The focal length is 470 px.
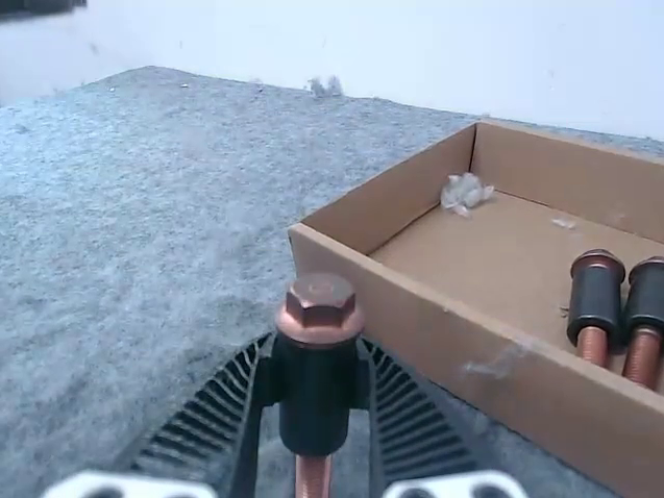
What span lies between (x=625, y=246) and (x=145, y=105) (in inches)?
18.29

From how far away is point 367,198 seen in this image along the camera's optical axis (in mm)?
236

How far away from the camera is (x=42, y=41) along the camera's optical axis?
2.315 ft

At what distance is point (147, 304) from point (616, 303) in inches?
8.37

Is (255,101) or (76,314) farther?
(255,101)

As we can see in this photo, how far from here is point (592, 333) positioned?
0.18 m

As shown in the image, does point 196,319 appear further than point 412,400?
Yes

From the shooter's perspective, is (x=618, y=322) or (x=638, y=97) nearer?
(x=618, y=322)

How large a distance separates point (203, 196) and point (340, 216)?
0.470ft

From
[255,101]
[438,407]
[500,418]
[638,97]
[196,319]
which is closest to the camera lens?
[438,407]

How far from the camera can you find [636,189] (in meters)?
0.24

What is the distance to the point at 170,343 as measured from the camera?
21.8 cm

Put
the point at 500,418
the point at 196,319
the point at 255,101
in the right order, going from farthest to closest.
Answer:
the point at 255,101
the point at 196,319
the point at 500,418

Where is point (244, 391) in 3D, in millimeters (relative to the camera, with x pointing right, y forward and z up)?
(-18, 99, -30)

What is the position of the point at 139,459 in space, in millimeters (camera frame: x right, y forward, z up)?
(-33, 81, -36)

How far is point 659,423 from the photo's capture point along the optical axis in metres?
0.12

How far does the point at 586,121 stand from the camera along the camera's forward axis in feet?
1.25

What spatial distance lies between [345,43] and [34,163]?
0.30 m

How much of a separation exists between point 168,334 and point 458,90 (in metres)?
0.34

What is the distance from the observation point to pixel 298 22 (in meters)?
0.49

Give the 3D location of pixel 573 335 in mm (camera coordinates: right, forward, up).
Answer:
(96, 188, -34)

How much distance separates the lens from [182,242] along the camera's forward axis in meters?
0.29

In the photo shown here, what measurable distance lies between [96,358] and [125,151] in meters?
0.25
